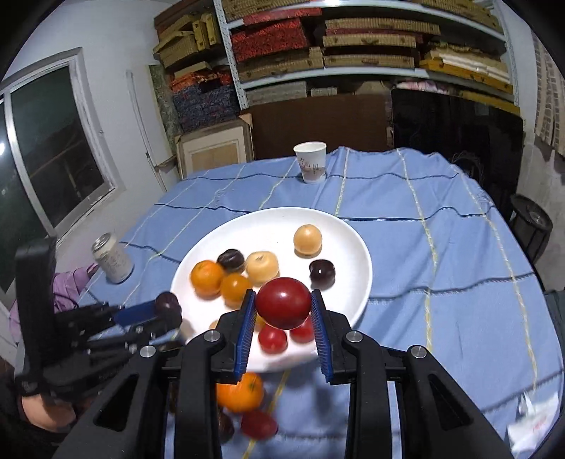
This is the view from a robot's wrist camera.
Looking at the spot at pixel (134, 179) and the red tomato @ (283, 307), the camera sits closer to the red tomato @ (283, 307).
The spot at pixel (120, 169) sits 42 inches from the camera.
Given the spot at pixel (326, 88) and the spot at pixel (338, 310), the farther one from the lens is the spot at pixel (326, 88).
Relative to the camera, the spot at pixel (364, 143) sits at a depth of 44 inches.
The direct distance between the red tomato @ (283, 307) and the spot at pixel (120, 169) works out to 60 inches.
As for the spot at pixel (166, 88) and the spot at pixel (232, 186), the farther away is the spot at pixel (166, 88).
Measured in 3D, the distance from the spot at pixel (134, 179) to the spot at pixel (338, 310) is 60 inches.
